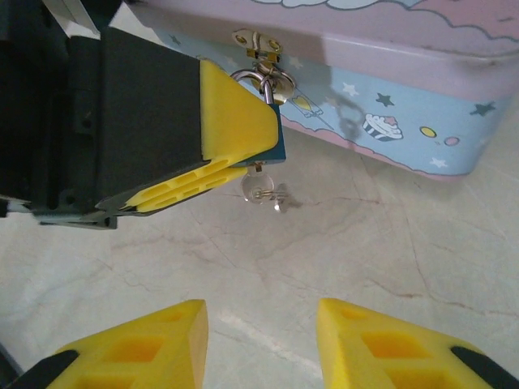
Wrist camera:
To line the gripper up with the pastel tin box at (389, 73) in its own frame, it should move 4 cm to the right and 6 cm up.
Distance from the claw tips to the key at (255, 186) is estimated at 6 cm.
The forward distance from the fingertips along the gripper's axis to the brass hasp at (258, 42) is 7 cm.
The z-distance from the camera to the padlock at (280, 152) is 13 cm.
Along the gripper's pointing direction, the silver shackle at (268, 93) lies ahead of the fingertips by 7 cm.
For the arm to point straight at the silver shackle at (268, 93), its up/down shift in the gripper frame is 5 cm up.
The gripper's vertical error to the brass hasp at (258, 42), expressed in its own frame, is 7 cm up.
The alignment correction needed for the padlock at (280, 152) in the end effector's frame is 1 cm to the right and 3 cm up.
